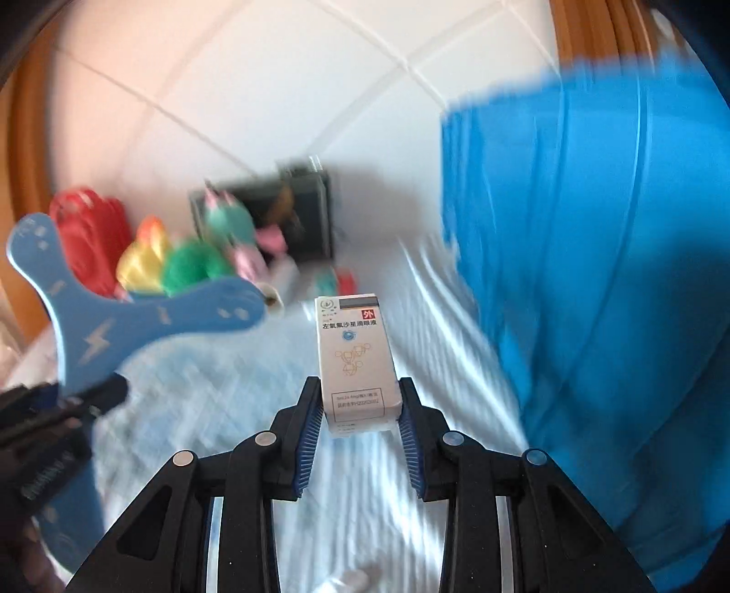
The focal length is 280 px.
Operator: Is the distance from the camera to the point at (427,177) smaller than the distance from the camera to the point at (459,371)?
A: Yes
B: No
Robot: B: No
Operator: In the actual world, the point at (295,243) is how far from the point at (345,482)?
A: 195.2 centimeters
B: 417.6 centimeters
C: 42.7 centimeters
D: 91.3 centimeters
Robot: C: 42.7 centimeters
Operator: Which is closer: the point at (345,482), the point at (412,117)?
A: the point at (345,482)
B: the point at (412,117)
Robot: A: the point at (345,482)
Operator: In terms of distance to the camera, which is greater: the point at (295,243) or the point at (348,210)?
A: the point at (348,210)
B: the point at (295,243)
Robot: A: the point at (348,210)
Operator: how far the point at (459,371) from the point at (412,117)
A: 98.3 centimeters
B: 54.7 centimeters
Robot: B: 54.7 centimeters
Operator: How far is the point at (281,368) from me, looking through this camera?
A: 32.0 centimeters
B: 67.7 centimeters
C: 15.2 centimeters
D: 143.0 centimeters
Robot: A: 32.0 centimeters
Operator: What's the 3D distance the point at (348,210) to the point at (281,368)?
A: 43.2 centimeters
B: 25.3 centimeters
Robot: A: 43.2 centimeters
